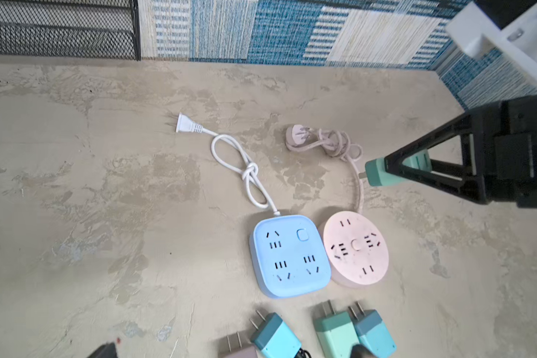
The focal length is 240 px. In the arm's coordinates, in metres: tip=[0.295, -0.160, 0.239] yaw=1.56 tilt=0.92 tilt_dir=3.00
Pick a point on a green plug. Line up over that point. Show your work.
Green plug: at (374, 174)
Spot straight below the gripper: (199, 320)
Offset right in the image ≈ 0.167 m
Offset up in the image ≈ 0.127 m
Image right, in the arm's axes = (cos(yaw), sin(yaw)) = (cos(1.56), sin(1.56)) = (0.011, 1.000)
Image up, in the arm's axes = (-sin(yaw), cos(yaw)) = (-1.000, 0.011)
Move = offset right · image right + offset up · image up = 0.167 · (0.011, 1.000) + 0.127 · (-1.000, 0.011) = (-0.125, 0.168) m
New position = tip + move = (0.295, -0.160) + (-0.125, 0.168) = (0.170, 0.008) m
Length of the move = √((-0.125)² + 0.168²) = 0.209 m
Lined up before moving (within 0.02 m)? 0.209 ≥ 0.02, so no
